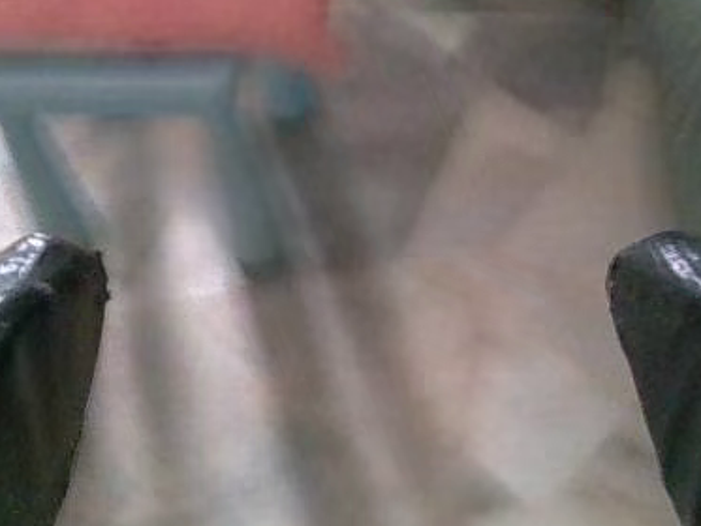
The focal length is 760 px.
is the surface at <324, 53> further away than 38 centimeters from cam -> Yes
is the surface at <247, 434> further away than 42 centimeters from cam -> Yes
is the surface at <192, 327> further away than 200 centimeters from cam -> No
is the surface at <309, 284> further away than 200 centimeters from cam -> No
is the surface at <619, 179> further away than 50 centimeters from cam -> Yes
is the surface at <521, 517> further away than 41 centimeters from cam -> Yes
